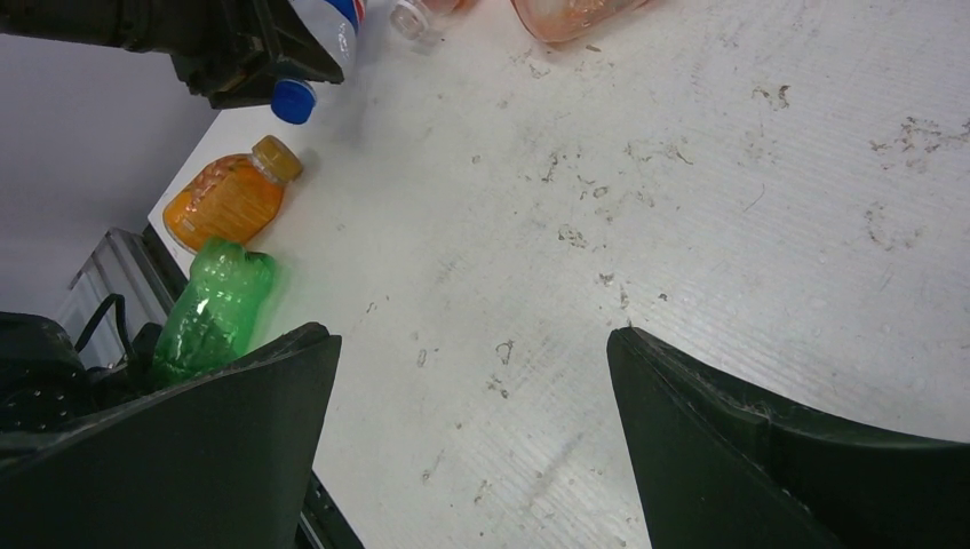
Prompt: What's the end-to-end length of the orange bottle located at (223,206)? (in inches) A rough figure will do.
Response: ~5 in.

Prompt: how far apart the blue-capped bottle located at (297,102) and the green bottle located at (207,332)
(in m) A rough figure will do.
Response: ~0.19 m.

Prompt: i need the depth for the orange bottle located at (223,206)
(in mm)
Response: ~414 mm.

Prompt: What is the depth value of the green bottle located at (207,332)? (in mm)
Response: ~381 mm.

